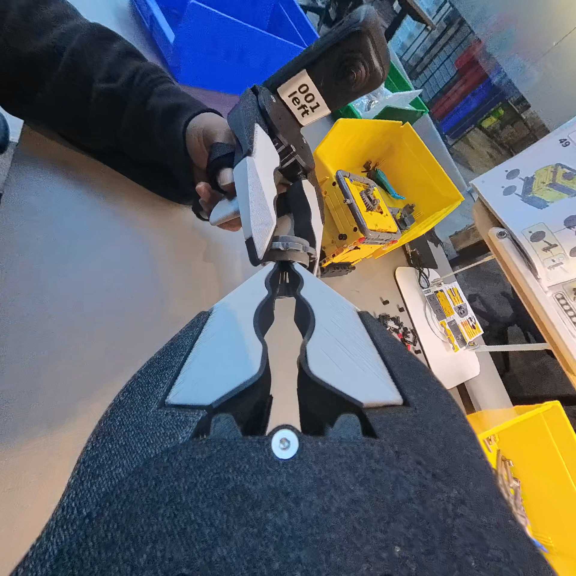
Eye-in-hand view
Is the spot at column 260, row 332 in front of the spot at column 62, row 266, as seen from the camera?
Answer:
Yes
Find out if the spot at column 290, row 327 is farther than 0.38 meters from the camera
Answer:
No
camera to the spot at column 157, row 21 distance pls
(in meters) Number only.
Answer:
0.32
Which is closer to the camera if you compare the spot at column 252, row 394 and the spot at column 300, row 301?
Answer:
spot at column 252, row 394
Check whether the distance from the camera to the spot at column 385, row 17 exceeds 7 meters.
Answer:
No
